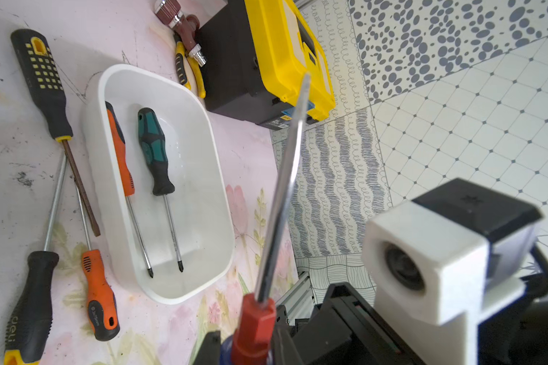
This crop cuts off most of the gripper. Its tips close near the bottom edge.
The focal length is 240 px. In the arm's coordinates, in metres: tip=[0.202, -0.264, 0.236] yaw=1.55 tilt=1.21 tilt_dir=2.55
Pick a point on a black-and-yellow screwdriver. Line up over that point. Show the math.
Black-and-yellow screwdriver: at (32, 314)
Where the gripper would land: (46, 336)
Error right in the image ~ -0.013 m
Error up in the image ~ 0.015 m
Image right, in the arm's axes = (cos(yaw), sin(yaw)) = (cos(1.55), sin(1.55)) = (0.021, 1.000)
Image up, in the arm's axes = (-sin(yaw), cos(yaw)) = (-1.000, 0.021)
Move = error right * image right + error up * image up = -0.013 * (0.021, 1.000) + 0.015 * (-1.000, 0.021) = (-0.015, -0.013) m
New position = tip + move = (0.202, -0.264) + (-0.015, -0.013) = (0.187, -0.277) m
Distance to move = sqrt((-0.015)**2 + (-0.013)**2) = 0.01985 m
Lined up already (within 0.02 m)? 0.01985 < 0.02, so yes
